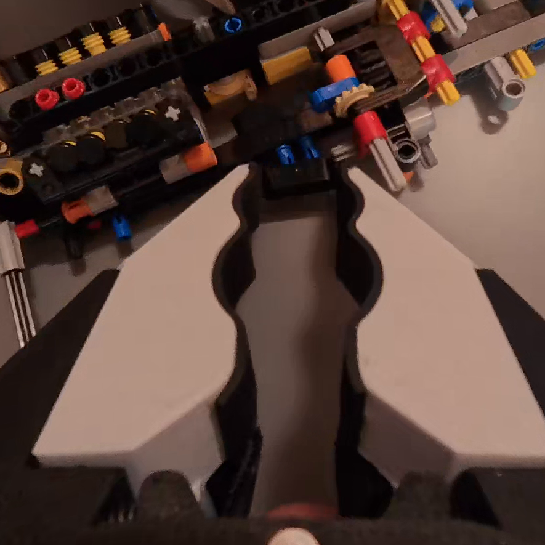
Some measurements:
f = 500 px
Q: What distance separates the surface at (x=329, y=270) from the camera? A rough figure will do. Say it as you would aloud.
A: Sixteen centimetres.
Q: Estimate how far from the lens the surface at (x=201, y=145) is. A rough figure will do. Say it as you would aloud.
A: Fourteen centimetres.
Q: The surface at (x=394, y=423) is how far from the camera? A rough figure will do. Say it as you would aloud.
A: Seven centimetres.
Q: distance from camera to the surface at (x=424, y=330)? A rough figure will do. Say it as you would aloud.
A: Eight centimetres.
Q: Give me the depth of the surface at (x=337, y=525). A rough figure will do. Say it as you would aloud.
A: Six centimetres.
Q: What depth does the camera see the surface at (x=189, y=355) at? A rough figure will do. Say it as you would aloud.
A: Eight centimetres.
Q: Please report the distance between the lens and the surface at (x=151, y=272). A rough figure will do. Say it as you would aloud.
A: Nine centimetres.
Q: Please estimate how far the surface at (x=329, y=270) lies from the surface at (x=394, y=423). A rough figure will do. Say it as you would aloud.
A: Nine centimetres.
